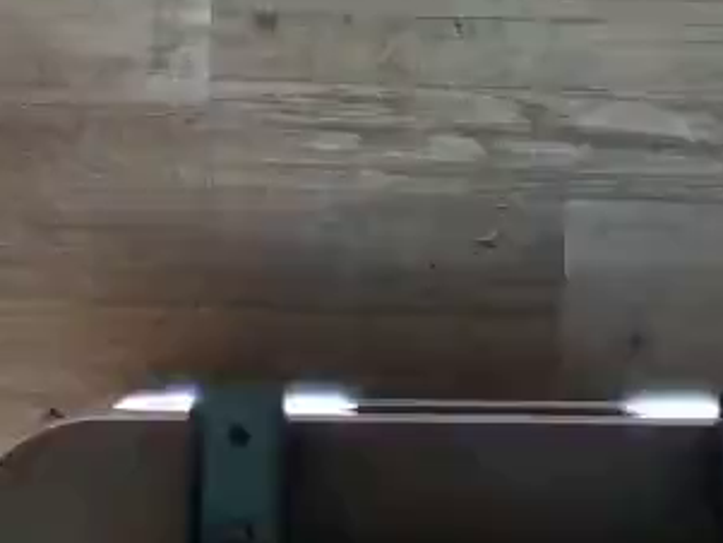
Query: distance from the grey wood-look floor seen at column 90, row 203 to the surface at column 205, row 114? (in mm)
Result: 102
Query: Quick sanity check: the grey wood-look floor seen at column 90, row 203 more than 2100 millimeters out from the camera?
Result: Nope
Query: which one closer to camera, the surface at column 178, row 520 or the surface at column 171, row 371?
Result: surface at column 178, row 520
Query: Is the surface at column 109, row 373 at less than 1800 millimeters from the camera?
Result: Yep
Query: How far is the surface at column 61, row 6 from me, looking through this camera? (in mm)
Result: 1012
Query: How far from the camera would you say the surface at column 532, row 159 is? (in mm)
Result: 998
